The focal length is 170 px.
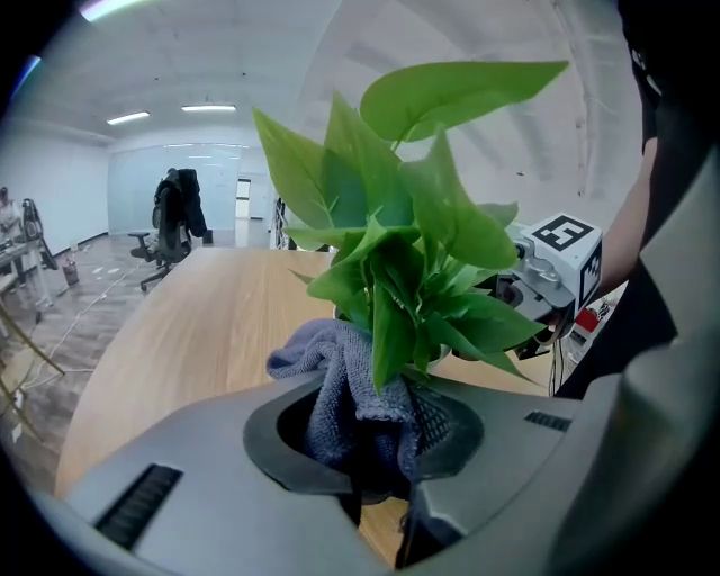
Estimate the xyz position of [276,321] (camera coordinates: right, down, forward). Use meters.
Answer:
(-0.132, 0.054, 0.252)

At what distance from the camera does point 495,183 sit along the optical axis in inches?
154.22

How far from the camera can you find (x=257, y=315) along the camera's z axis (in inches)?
9.92

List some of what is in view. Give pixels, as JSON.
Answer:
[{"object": "office chair", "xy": [170, 219]}, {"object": "grey-blue cloth", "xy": [343, 388]}]

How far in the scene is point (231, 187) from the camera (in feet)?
10.582

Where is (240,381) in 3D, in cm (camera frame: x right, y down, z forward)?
(-12.6, 10.0, 14.5)

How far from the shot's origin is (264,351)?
192 millimetres

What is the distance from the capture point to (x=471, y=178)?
4428 millimetres

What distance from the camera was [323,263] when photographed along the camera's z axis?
0.580 meters

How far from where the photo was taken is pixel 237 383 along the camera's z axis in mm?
143

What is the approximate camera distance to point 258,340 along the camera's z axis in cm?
20.6

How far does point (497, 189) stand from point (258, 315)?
6553 mm
